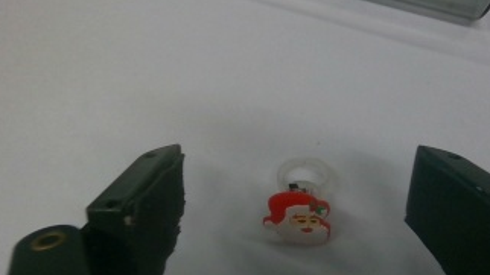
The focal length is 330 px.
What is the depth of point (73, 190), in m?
0.136
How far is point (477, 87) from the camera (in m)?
0.153
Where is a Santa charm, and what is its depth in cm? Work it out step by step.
Pixel: (300, 211)
Edge pixels: (268, 201), (324, 201)
Apparent size = 324 - 268 = 56 px
Physical size ≈ 2.0 cm
Distance = focal length * physical size / apparent size = 330 * 2.0 / 56 = 11.8 cm
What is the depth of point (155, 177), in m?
0.079
